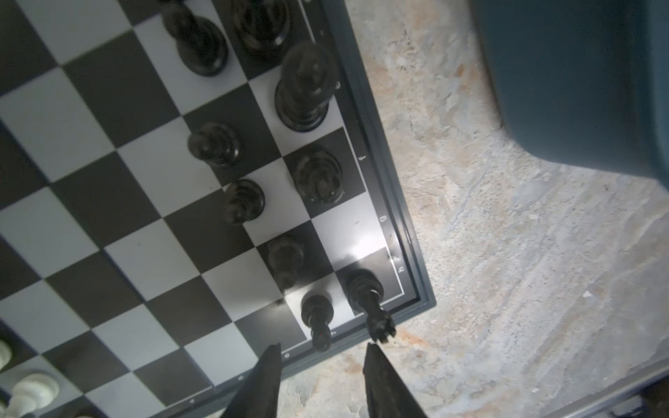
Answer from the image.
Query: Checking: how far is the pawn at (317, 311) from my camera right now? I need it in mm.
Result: 113 mm
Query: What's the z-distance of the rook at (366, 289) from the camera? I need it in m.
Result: 0.110 m
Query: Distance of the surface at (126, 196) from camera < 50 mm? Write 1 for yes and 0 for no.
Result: 0
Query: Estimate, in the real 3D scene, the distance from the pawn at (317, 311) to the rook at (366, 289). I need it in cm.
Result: 2.5 cm
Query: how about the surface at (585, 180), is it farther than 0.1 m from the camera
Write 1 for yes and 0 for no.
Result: 1
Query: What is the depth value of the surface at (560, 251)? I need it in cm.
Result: 15.1 cm
